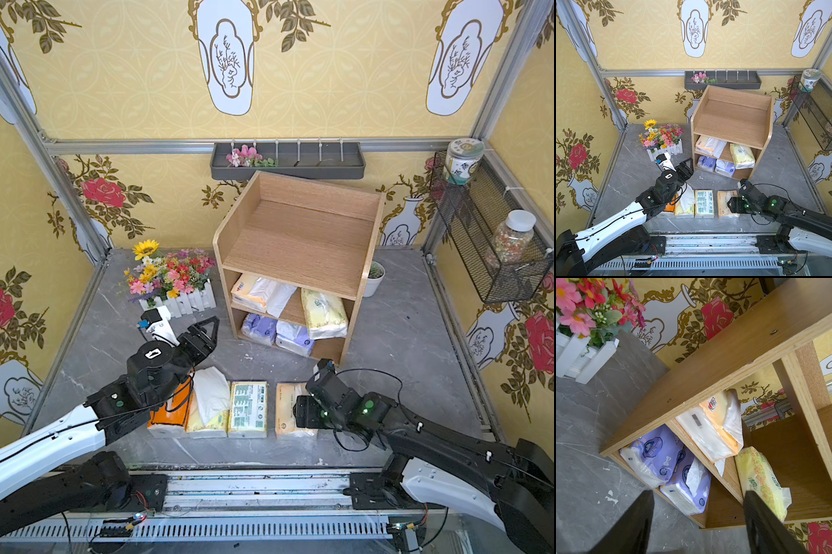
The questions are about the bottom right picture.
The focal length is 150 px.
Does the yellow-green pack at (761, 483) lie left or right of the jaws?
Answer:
right
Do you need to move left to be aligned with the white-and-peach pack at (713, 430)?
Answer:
no
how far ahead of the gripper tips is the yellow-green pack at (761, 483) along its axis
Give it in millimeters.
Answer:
128 mm
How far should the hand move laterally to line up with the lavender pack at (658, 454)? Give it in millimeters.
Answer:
74 mm to the left
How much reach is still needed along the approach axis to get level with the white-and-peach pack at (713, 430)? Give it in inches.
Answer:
4.5 in
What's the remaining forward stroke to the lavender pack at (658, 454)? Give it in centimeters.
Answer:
17.3 cm
